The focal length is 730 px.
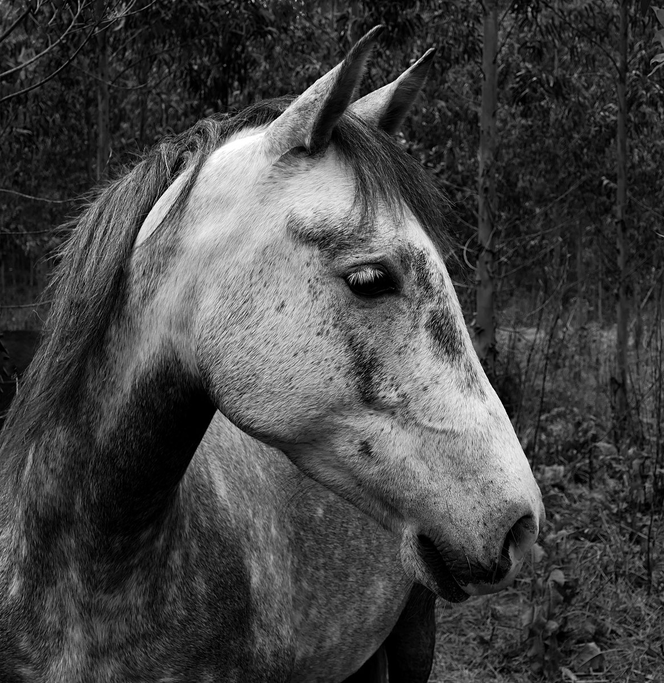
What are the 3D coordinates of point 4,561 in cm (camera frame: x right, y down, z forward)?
(-79, 53, 176)

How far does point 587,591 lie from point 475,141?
36.8 ft

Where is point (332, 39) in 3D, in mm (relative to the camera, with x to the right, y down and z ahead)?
(7, -3469, 8398)

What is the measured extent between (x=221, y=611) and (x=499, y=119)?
13.6 m

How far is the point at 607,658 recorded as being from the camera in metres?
3.88

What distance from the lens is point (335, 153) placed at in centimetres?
161

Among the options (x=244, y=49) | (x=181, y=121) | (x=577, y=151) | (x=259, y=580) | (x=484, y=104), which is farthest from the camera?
(x=577, y=151)

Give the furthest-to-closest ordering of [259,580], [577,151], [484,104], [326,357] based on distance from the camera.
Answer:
[577,151] → [484,104] → [259,580] → [326,357]

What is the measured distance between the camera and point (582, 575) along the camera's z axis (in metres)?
4.57

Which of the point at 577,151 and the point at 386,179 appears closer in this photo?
the point at 386,179

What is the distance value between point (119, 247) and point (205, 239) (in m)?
0.22

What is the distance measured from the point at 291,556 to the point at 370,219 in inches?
45.8

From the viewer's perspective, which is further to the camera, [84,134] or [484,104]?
[84,134]

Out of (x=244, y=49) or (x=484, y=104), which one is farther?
(x=244, y=49)

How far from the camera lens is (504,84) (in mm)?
12922

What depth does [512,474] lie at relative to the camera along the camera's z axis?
1.36m

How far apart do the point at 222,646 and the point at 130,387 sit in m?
0.70

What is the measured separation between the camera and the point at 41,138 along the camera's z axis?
11852 mm

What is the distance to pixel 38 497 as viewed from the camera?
5.65ft

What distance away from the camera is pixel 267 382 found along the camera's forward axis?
1.49m

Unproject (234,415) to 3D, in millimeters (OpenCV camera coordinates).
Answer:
(-203, 154, 1527)

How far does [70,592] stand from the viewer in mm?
1696

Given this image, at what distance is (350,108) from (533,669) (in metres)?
3.24
